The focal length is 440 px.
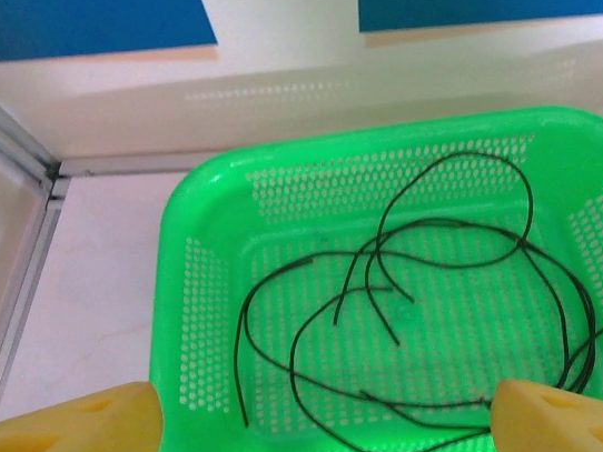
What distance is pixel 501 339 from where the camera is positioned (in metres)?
0.358

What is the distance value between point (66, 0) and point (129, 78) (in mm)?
82

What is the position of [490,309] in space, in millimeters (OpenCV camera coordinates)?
(164, 72, 371)

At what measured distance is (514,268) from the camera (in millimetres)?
383

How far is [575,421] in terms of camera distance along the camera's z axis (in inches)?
2.68

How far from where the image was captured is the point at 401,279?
39.4cm

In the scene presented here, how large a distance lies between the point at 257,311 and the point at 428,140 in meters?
0.212

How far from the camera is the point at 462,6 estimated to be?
344mm

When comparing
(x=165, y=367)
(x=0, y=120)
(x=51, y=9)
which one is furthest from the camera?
(x=0, y=120)

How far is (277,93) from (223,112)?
6.6 centimetres

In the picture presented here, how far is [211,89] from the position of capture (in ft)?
1.435

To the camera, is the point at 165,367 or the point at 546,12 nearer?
the point at 165,367

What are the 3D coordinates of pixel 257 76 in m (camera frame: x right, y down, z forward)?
(-0.041, -0.141, 0.419)

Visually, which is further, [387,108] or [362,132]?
[387,108]

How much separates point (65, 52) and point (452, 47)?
1.133 ft

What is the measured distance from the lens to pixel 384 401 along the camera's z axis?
1.135 feet

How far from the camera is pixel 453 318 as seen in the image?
372mm

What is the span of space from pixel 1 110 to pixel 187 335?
344 millimetres

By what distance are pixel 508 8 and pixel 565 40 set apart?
0.215ft

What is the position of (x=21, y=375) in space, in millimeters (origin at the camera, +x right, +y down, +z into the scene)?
(-263, 141, 412)

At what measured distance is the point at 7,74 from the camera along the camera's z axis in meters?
0.433

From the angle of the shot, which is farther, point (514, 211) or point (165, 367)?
point (514, 211)

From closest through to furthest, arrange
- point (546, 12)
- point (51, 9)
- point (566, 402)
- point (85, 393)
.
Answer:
1. point (566, 402)
2. point (546, 12)
3. point (51, 9)
4. point (85, 393)
